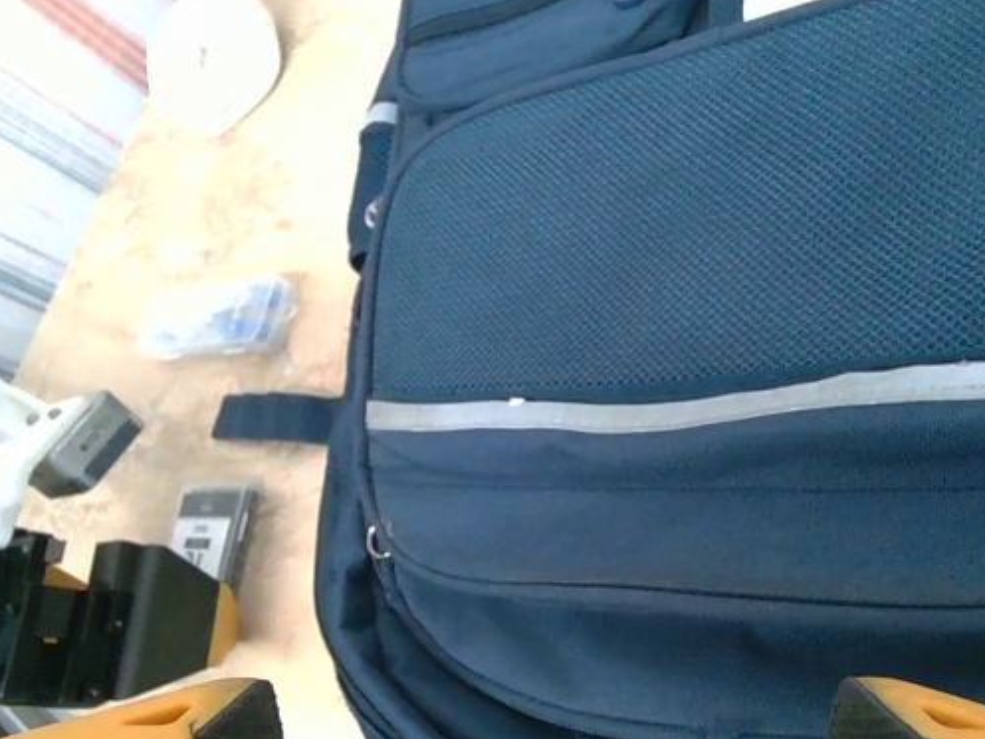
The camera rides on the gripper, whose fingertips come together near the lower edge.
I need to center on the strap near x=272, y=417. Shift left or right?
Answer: left
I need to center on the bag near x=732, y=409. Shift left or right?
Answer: right
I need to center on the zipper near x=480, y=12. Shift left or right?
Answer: left
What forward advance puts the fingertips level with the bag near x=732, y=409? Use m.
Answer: 0.096
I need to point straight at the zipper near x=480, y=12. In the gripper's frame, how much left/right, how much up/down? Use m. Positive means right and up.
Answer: [-0.029, 0.082]
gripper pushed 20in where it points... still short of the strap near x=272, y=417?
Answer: no
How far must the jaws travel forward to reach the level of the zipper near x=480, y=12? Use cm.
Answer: 25.4
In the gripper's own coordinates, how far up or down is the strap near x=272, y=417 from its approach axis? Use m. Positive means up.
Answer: -0.097
